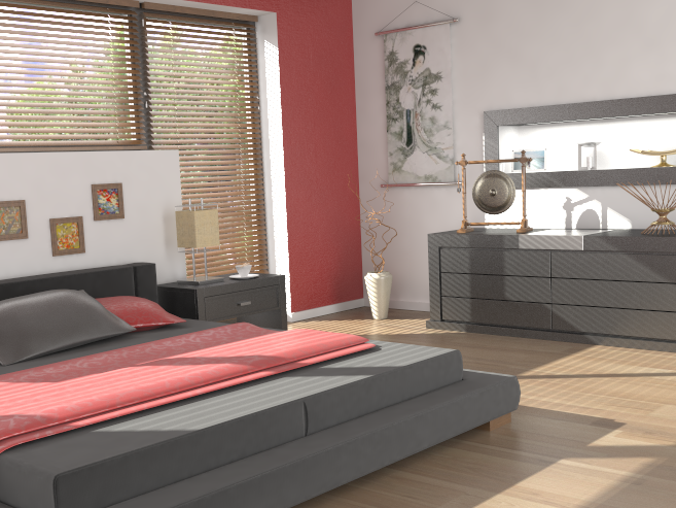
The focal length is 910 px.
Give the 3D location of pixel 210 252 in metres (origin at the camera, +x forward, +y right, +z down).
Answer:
(6.02, -0.85, -0.01)

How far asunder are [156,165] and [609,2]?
2.83m

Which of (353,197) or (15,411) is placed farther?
(353,197)

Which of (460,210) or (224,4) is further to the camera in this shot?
(460,210)

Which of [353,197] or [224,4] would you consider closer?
[224,4]

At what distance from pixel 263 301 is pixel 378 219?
1.19 meters

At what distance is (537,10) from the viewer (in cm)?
581

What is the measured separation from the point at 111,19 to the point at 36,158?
1184 millimetres

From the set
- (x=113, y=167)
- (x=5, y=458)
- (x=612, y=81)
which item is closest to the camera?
(x=5, y=458)

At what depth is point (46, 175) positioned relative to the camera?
4.76m

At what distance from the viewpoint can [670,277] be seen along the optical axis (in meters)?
4.85

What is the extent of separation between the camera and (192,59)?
230 inches

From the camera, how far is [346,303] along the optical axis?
677 centimetres

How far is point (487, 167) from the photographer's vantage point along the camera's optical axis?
6.13 metres

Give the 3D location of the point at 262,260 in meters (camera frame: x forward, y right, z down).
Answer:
(6.40, -0.53, 0.04)

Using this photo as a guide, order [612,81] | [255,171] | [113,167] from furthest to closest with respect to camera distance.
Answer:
1. [255,171]
2. [612,81]
3. [113,167]

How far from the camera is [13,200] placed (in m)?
4.62

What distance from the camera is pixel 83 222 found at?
494 centimetres

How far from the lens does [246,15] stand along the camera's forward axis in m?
6.17

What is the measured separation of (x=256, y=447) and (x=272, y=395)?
25cm

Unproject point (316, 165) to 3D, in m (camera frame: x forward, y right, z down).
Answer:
(6.51, -0.16, -0.63)

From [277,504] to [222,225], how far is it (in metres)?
3.64

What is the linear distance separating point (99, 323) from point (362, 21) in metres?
3.55
